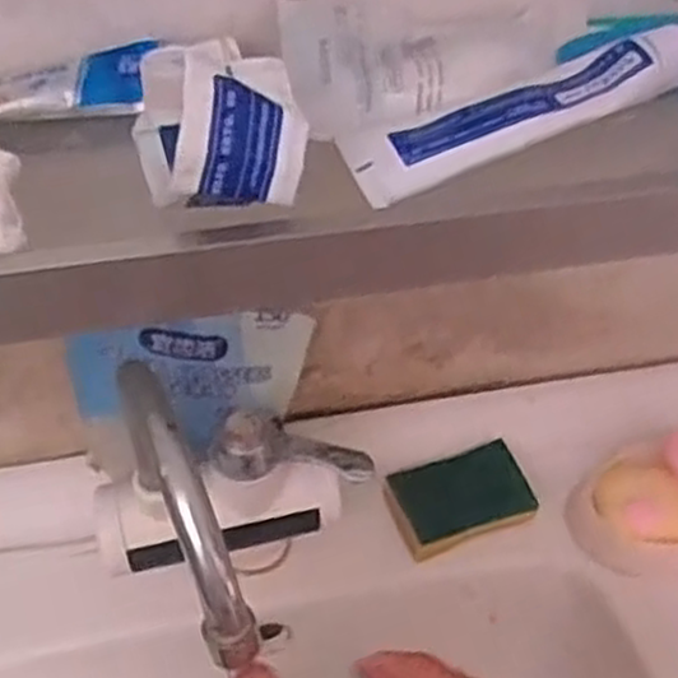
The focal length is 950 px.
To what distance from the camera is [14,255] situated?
0.381 metres

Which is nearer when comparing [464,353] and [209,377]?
[209,377]

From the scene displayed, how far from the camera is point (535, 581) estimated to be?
682 millimetres

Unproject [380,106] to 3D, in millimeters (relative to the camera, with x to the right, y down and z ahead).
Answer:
(18, -103, 428)

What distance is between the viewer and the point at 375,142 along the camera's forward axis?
1.376ft

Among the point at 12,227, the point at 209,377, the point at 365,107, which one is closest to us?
the point at 12,227

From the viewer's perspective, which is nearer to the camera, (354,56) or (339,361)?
(354,56)

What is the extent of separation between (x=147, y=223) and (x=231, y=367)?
19.7 centimetres

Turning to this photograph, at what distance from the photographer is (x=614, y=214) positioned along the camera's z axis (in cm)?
57.4

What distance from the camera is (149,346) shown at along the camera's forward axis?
568mm

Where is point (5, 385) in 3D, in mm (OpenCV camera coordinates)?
(-212, 30, 611)

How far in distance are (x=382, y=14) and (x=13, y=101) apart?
16.9 centimetres

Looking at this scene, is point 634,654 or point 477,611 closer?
point 634,654

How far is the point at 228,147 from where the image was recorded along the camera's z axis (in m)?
0.354

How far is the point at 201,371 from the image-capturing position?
1.900 ft

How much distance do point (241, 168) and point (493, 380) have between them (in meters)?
0.393

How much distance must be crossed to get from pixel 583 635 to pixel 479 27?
0.419m

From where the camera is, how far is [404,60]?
443 mm

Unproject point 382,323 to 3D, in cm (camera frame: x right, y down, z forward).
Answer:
(3.0, -1.1, 65.6)

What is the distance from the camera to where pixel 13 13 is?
42.4 cm

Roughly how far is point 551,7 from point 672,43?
0.224 ft

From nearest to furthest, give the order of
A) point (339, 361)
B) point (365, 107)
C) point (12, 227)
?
1. point (12, 227)
2. point (365, 107)
3. point (339, 361)

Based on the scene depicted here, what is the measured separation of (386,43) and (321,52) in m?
0.035
